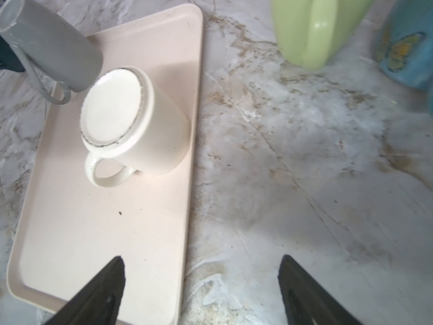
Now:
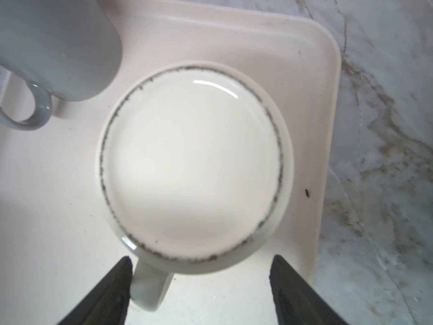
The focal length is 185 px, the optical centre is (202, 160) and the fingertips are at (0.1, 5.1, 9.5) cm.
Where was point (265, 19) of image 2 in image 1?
[165, 14]
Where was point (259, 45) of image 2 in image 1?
[166, 28]
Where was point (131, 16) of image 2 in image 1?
[107, 42]
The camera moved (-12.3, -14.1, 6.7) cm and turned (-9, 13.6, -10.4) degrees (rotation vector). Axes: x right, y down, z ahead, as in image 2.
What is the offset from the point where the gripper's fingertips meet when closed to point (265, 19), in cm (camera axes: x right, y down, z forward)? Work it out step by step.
In image 1: (165, 14)
Lens distortion: small
Corrected for the turn = (165, 14) rotated by (9, -13.6, 10.4) degrees = (143, -64)
Disparity in x = 143 - 265 = -122 px
Pixels from centre = 143 - 202 = -59 px
Depth = (focal length * move right - pixels from centre * move ahead) / disparity = (185 * (-12.3) - (-59) * 6.7) / (-122) = (-2275.5 - (-395.3)) / (-122) = -1880.2 / (-122) = 15.4 cm
Right of the camera ~ 5.3 cm
Down from the camera ~ -11.0 cm
Offset = (right, down, depth) - fingertips = (5.3, -11.0, 15.4) - (0.1, 5.1, 9.5) = (5.2, -16.1, 5.9) cm
Between the fingers? no
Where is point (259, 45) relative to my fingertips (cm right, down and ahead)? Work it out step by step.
In image 1: (166, 28)
Lens distortion: small
Corrected for the turn = (166, 28) rotated by (9, -13.6, 10.4) degrees = (142, -44)
Disparity in x = 142 - 259 = -117 px
Pixels from centre = 142 - 202 = -60 px
Depth = (focal length * move right - pixels from centre * move ahead) / disparity = (185 * (-12.3) - (-60) * 6.7) / (-117) = (-2275.5 - (-402)) / (-117) = -1873.5 / (-117) = 16.0 cm
Right of the camera ~ 5.0 cm
Down from the camera ~ -9.3 cm
Offset = (right, down, depth) - fingertips = (5.0, -9.3, 16.0) - (0.1, 5.1, 9.5) = (4.9, -14.4, 6.5) cm
Between the fingers? no
